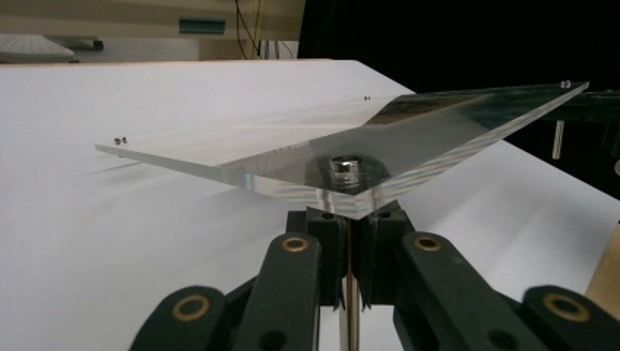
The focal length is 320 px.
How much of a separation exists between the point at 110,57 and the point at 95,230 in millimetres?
1847

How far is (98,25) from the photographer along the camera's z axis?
115.2cm

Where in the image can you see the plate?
[307,146]

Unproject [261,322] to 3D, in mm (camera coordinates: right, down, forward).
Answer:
(-8, 24, 51)

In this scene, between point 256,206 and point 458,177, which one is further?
point 458,177

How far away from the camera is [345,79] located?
559mm

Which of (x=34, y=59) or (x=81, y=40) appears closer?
(x=34, y=59)

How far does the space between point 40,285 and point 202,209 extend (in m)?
0.10

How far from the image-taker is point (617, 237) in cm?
33.7

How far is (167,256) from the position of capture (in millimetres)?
197

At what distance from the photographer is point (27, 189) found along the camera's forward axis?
0.701 ft

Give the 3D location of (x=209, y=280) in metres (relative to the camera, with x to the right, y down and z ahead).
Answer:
(-0.060, 0.064, 0.191)

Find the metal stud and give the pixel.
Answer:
(345, 170)

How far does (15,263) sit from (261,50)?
158.9cm

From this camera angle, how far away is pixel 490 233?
0.959 ft

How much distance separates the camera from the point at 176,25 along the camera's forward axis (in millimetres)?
1303

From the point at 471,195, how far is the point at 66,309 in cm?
35.2

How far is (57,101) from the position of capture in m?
0.30
